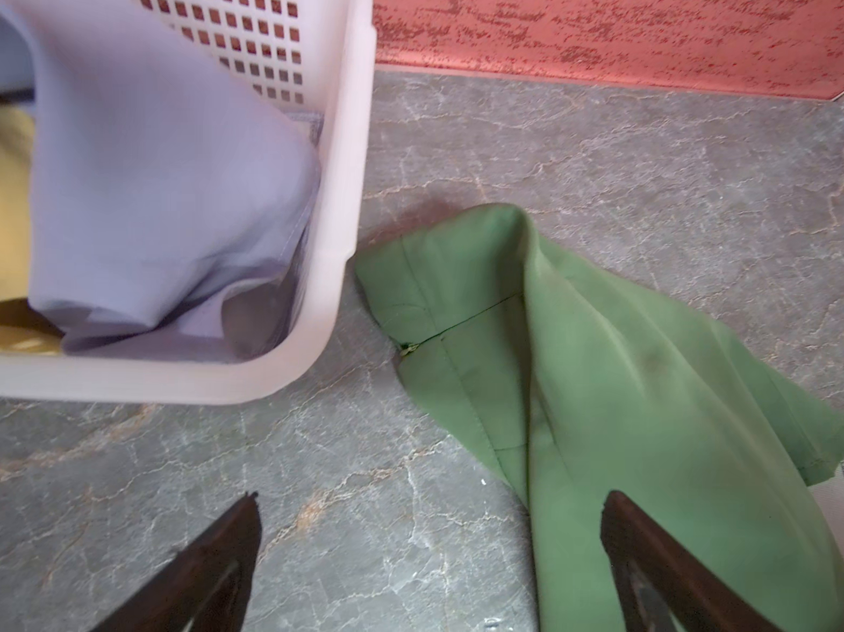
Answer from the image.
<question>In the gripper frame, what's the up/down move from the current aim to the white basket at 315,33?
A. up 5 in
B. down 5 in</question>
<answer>A.</answer>
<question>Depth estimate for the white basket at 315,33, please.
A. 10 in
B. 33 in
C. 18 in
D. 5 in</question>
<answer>A.</answer>
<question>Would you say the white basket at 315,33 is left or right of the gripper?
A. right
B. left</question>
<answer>B.</answer>
